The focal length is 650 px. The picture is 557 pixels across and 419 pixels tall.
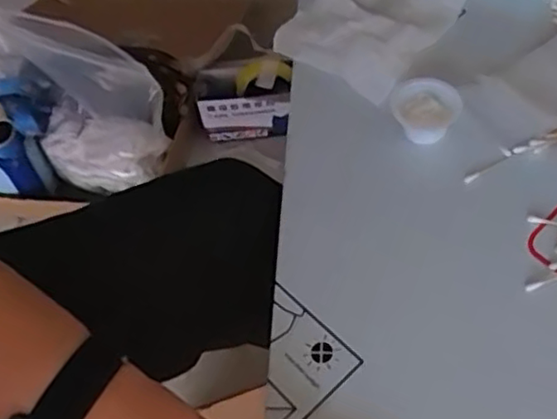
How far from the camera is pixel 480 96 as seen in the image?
51.2 centimetres

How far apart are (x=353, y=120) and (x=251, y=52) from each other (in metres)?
0.705

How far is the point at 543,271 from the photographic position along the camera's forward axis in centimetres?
41.8

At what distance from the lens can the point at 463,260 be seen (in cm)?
44.2

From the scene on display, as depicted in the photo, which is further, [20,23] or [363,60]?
[20,23]

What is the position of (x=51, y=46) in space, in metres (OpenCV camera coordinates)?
(-0.277, -0.204, 0.851)

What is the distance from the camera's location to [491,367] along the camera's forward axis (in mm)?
400

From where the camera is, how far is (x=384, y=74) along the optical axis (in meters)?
0.535

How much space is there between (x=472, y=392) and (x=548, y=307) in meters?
0.075

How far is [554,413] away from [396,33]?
32.7 centimetres

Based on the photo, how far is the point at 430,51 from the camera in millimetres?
544

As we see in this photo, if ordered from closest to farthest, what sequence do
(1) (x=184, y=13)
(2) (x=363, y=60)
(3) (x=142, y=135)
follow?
(2) (x=363, y=60) → (3) (x=142, y=135) → (1) (x=184, y=13)

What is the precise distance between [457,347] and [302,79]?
265 mm

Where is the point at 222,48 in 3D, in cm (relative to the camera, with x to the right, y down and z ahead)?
(-9.3, -28.1, 115.1)

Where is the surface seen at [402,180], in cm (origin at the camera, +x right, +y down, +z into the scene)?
(9.6, -2.3, 49.1)

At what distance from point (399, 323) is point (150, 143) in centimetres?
63.0

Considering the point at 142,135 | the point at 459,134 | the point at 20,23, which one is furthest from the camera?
the point at 142,135

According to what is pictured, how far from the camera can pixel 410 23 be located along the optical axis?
1.791 ft

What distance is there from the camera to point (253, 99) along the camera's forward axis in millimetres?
1059

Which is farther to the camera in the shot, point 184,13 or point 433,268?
point 184,13

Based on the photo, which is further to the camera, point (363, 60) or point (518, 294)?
point (363, 60)

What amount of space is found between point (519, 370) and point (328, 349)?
0.121m

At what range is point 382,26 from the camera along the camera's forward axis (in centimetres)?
55.0
